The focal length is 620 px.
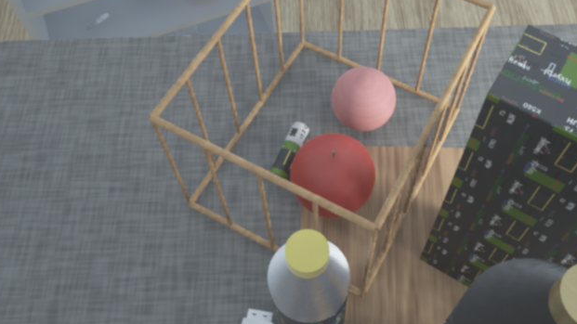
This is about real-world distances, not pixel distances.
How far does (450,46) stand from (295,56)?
0.593 feet

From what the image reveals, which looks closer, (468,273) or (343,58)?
(468,273)

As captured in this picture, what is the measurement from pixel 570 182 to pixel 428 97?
31.9 cm

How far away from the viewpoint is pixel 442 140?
64.5cm

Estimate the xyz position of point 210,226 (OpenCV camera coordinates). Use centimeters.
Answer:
(-7.7, 6.3, 62.0)

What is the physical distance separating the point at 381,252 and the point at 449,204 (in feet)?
0.443

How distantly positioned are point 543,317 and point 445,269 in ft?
0.979

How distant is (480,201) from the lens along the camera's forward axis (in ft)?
1.450

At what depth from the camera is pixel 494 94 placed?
1.127 feet

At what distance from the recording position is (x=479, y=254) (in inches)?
20.07

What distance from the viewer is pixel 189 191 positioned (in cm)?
63.9

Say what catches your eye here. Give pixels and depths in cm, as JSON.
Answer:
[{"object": "bottle", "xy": [309, 291], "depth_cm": 43.4}, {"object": "ball", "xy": [363, 98], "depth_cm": 60.8}]

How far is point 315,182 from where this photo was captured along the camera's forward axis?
0.562m

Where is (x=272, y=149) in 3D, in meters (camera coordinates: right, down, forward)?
(-0.016, -0.013, 0.657)

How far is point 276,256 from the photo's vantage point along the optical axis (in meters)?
0.464

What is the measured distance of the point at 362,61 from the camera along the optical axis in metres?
0.705

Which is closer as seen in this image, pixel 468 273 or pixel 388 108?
pixel 468 273
